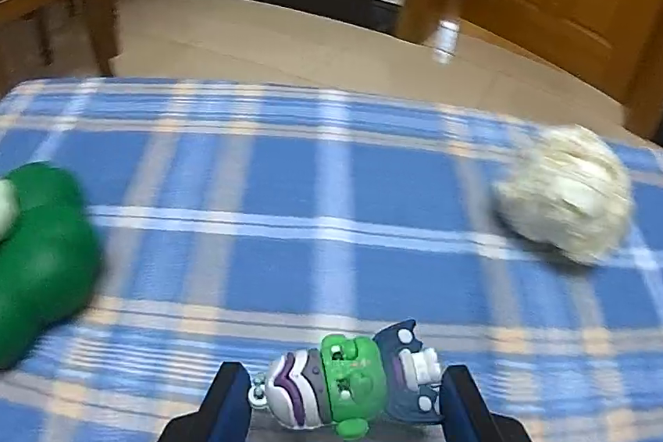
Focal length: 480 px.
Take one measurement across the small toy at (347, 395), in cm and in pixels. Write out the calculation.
Real span ≈ 2.8 cm
Endpoints: (336, 334), (356, 439)
Apparent span = √((356 − 336)² + (439 − 334)²) = 107 px
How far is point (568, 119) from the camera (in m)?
1.404
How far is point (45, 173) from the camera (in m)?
0.167
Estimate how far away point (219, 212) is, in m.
0.197
